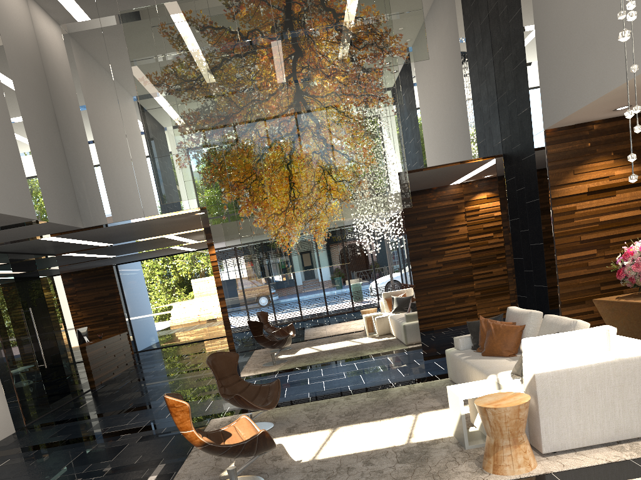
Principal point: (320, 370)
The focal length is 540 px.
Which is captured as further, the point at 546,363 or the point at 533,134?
the point at 533,134

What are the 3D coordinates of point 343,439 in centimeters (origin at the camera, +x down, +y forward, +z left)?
(68, 528, -23)

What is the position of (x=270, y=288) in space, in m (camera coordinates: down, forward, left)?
(-1.21, 8.02, 0.74)

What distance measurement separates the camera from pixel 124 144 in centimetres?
761

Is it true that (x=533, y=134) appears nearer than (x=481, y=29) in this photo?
Yes

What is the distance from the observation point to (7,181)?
19.5ft

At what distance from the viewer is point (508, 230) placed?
8.04 m

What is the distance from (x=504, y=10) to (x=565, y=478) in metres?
6.26

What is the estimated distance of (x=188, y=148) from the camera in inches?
267

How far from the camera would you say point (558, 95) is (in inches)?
234

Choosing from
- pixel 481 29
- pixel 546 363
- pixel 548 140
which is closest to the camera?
pixel 546 363

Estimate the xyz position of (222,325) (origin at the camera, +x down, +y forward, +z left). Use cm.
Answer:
(-141, 1721, 312)

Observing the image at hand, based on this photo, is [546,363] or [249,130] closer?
[546,363]

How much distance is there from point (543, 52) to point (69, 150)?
626cm

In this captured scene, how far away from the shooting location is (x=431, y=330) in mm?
11159

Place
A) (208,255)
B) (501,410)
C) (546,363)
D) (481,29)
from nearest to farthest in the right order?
(501,410)
(546,363)
(481,29)
(208,255)

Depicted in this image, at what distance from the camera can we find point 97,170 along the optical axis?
7659mm

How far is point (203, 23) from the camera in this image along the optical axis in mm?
6510

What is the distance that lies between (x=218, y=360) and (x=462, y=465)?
3182 mm

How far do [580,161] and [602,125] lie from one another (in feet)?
1.54

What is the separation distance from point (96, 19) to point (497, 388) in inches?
285

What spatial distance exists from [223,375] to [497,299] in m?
6.96

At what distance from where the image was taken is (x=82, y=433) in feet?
24.5
